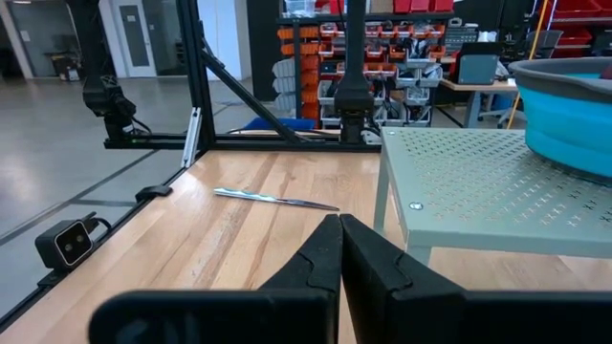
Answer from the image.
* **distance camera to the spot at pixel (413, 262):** 0.070 m
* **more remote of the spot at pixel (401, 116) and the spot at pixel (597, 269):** the spot at pixel (401, 116)
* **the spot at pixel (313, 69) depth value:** 2.569 m
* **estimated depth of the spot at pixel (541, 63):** 0.318 m
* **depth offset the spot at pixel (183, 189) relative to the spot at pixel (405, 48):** -1.550 m
